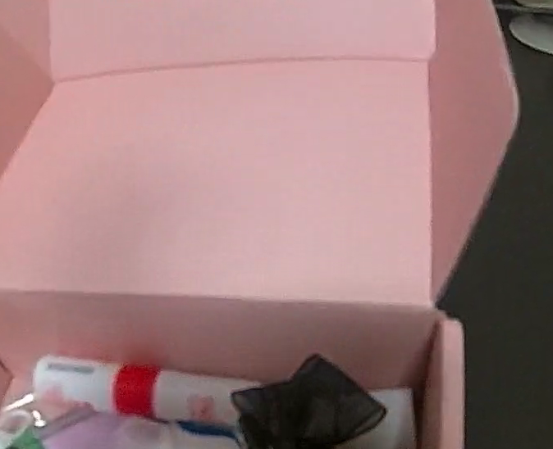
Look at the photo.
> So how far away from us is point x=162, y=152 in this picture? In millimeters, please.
213 millimeters
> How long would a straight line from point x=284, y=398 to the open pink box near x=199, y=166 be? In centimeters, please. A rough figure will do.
10 centimeters
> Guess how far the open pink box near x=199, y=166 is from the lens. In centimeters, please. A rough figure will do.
21 centimeters
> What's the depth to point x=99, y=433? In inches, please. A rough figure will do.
7 inches
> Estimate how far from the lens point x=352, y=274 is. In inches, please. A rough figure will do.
7 inches
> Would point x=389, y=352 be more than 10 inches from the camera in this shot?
no
